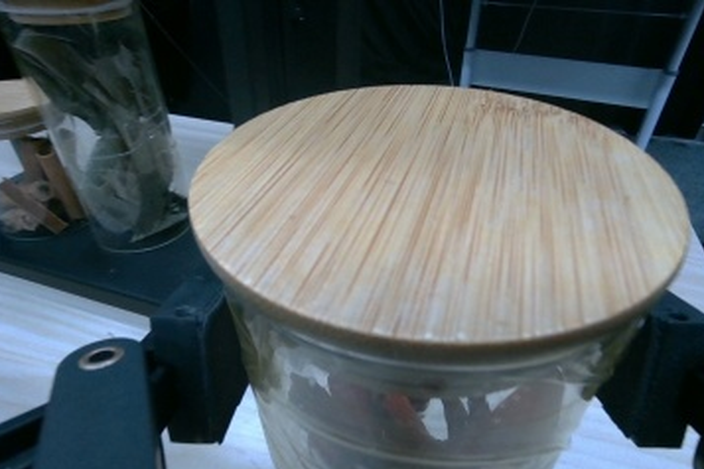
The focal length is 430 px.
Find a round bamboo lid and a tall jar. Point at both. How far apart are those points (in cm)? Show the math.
Round bamboo lid: pixel (436, 221), depth ~ 5.7 cm
Tall jar: pixel (75, 40), depth ~ 21.4 cm
Gap across the image ~ 18.4 cm
Depth gap = 21.4 - 5.7 = 15.7 cm
Distance = sqrt(gap across the image**2 + depth gap**2) = sqrt(18.4**2 + 15.7**2) = 24.2 cm
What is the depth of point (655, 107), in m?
1.616
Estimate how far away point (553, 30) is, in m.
1.753
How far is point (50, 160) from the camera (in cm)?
27.3
